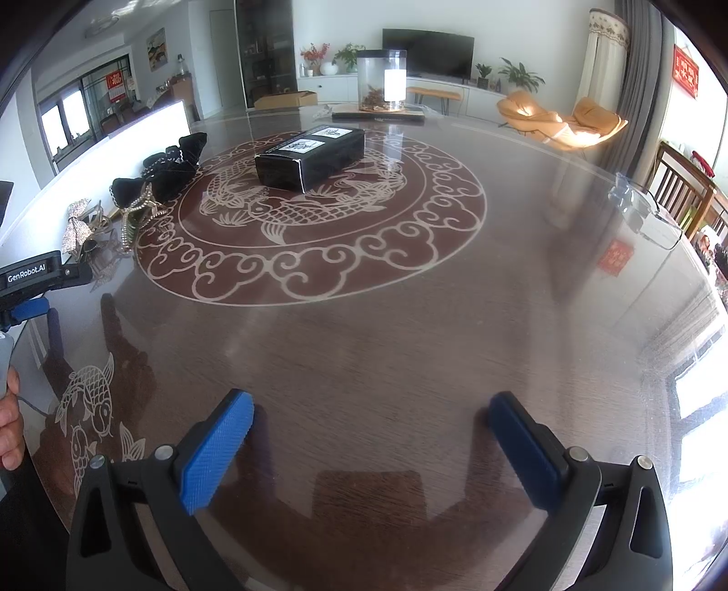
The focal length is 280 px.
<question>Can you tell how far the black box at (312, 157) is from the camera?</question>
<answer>20.7 centimetres</answer>
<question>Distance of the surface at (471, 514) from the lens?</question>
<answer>8.5 centimetres</answer>
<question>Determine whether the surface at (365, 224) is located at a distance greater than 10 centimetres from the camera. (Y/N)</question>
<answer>Y</answer>
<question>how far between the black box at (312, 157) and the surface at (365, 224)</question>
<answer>8.3 centimetres</answer>
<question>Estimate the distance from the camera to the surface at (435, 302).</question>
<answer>15.0 centimetres</answer>
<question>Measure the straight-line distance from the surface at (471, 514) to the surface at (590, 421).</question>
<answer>8.1 centimetres</answer>
